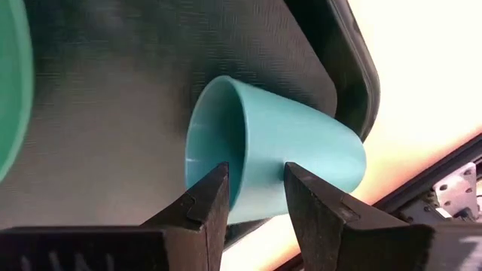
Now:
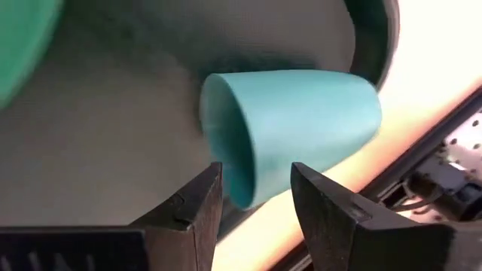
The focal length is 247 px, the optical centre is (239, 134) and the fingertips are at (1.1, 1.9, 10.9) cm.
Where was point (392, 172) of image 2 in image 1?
[380, 207]
